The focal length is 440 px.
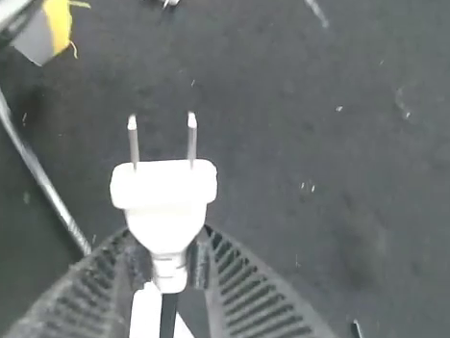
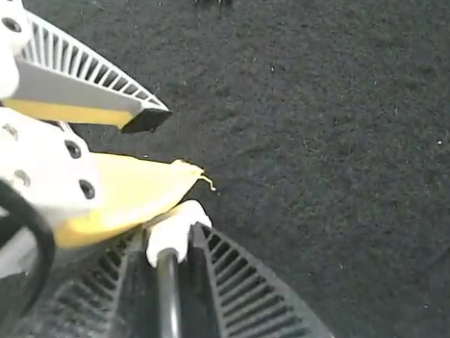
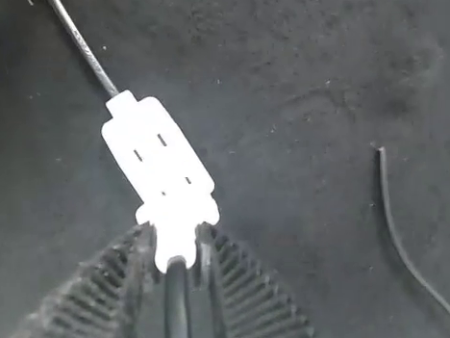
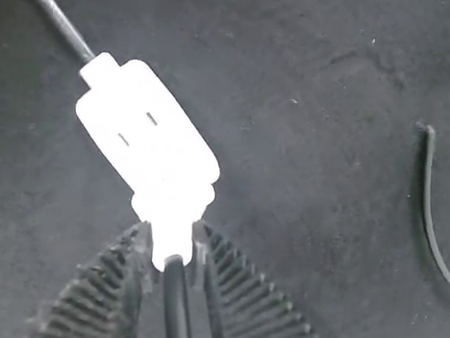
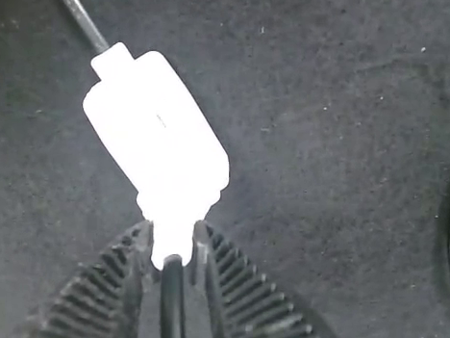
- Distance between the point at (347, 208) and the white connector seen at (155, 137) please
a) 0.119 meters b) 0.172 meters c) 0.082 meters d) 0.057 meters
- c
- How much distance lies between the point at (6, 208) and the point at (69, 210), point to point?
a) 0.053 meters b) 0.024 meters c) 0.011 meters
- b
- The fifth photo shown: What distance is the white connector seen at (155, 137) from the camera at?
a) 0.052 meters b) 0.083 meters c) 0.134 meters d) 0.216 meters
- c
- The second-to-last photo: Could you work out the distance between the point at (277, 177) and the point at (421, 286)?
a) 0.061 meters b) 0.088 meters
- b
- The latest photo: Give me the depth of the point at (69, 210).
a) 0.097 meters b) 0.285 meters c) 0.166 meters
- c
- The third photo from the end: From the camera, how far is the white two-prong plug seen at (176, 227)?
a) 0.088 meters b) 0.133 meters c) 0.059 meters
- b
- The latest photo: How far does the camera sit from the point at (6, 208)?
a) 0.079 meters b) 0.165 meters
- b
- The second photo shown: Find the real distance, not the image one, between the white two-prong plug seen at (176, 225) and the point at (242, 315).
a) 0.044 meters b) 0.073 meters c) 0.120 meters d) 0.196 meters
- a
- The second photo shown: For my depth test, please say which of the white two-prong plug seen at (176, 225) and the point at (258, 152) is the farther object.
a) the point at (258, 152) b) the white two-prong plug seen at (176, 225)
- a
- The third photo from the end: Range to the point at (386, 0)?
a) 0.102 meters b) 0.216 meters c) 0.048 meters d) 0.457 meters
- b
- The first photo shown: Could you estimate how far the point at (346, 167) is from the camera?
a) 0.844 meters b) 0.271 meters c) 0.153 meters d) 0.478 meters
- b
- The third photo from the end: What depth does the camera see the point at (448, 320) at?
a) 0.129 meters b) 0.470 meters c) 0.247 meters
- c
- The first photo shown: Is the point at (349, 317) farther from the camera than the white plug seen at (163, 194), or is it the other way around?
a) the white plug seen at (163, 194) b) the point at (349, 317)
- b
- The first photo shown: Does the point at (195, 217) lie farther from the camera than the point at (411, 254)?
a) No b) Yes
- a
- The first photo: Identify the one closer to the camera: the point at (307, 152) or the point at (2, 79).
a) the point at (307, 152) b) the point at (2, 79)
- b
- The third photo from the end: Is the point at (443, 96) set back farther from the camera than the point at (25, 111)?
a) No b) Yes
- b
